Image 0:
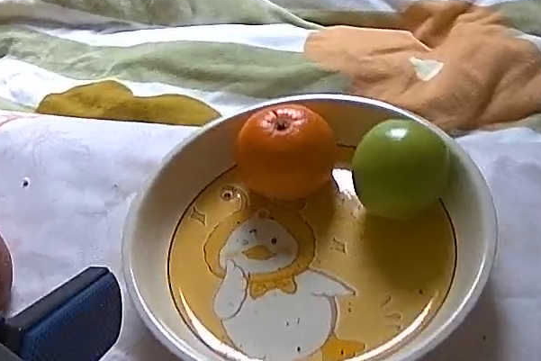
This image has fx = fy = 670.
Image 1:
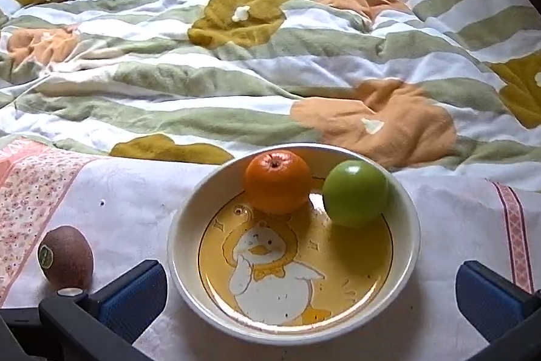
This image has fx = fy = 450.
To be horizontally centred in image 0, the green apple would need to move left.
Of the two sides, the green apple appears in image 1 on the right.
